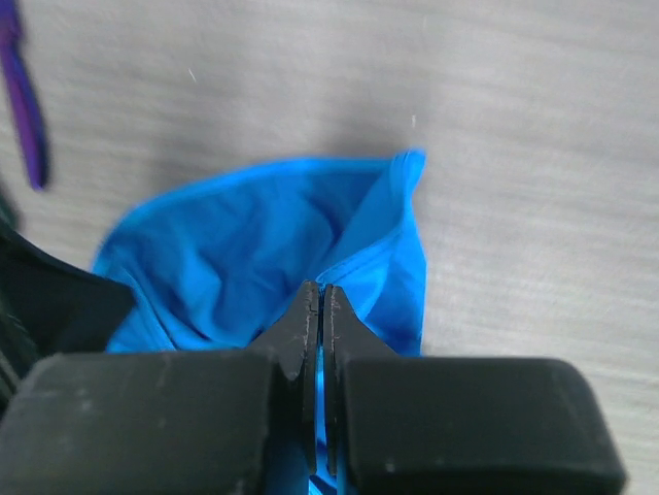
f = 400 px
Between the surface at 33,47 and the surface at 538,401, the one more in the foreground is the surface at 538,401.
Along the camera's viewing axis, the surface at 251,112 is 27.7 cm out.
Along the camera's viewing axis, the surface at 448,99 is 27.6 cm out.
The 3D distance between the surface at 587,68 and the surface at 448,99 comes to 9.8 cm.
